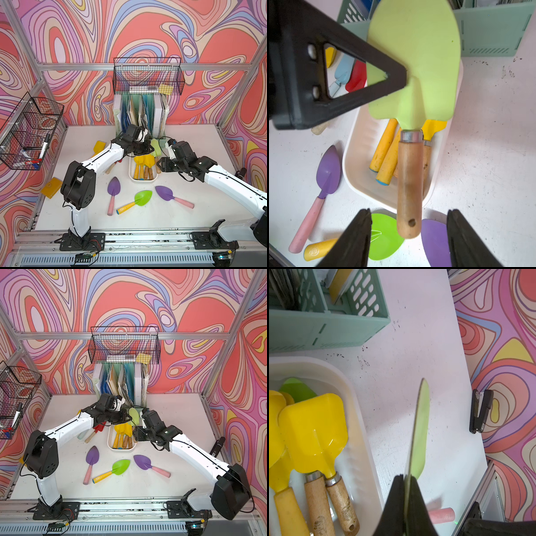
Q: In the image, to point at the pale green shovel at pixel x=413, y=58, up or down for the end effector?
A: up
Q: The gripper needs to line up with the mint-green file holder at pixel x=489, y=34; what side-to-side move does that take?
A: right by 5 inches
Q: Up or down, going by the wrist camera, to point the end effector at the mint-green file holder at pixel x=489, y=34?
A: up
